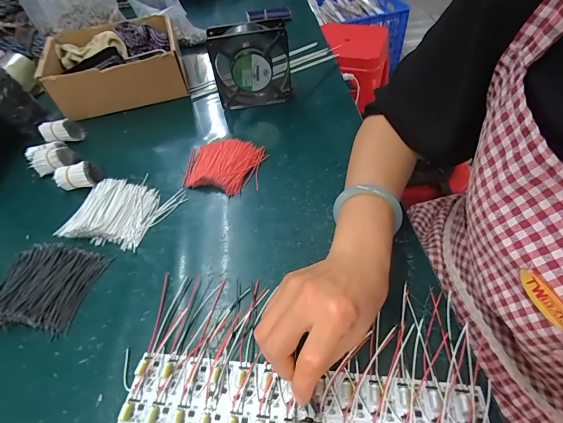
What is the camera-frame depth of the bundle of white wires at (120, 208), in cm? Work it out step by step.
Edge pixels: (53, 235), (184, 190)
Real span across the line of sight ≈ 17.5 cm
Span in the image = √((184 - 53)² + (235 - 190)²) = 139 px
Focal length ≈ 330 px
Distance from the camera = focal length · real span / span in the image = 330 · 17.5 / 139 = 41.5 cm
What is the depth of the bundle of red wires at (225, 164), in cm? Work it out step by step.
Edge pixels: (190, 158), (267, 157)
Real span across the line of sight ≈ 10.7 cm
Span in the image = √((267 - 190)² + (158 - 157)²) = 77 px
Distance from the camera = focal length · real span / span in the image = 330 · 10.7 / 77 = 45.9 cm
